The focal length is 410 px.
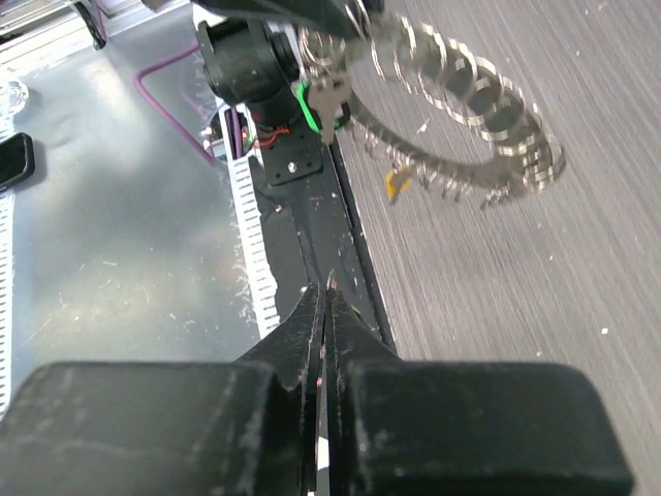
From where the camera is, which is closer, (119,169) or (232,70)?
(232,70)

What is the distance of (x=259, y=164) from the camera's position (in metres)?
0.497

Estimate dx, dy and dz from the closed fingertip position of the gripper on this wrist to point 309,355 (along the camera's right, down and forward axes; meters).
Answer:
(-0.002, 0.004, -0.067)

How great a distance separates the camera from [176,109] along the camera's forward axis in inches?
22.05

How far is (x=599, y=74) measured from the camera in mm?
434

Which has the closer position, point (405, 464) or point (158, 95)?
point (405, 464)

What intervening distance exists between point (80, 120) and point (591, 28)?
2.251 ft

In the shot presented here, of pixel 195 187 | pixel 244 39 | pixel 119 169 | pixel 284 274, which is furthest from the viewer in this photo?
pixel 119 169

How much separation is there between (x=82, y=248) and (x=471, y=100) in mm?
543

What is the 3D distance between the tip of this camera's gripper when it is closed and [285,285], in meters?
0.304

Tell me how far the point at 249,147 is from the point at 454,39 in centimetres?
28.4

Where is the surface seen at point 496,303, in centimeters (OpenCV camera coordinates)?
(16.1, 5.5, 39.6)

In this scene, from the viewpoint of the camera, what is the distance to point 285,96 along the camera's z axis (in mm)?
452

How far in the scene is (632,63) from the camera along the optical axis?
429mm

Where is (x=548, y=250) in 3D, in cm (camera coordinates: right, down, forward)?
(21.5, 0.3, 39.8)

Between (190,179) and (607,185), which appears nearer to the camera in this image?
(607,185)

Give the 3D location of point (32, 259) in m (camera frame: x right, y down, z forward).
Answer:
(-0.407, 0.017, 0.544)

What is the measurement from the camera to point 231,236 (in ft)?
1.584

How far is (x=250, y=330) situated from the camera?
44.6 cm

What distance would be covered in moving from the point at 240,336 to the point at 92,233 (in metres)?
0.261

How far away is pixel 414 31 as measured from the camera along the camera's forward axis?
0.141m

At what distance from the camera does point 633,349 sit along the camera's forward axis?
0.359 metres

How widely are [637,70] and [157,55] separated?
0.618 metres

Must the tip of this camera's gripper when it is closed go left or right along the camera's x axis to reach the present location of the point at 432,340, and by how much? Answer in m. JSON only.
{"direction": "right", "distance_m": 0.102}

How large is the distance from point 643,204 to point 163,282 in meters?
0.523

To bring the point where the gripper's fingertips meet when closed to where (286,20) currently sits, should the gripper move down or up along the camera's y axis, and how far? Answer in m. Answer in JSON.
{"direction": "up", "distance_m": 0.112}

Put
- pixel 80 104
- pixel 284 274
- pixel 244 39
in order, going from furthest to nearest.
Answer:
1. pixel 80 104
2. pixel 284 274
3. pixel 244 39
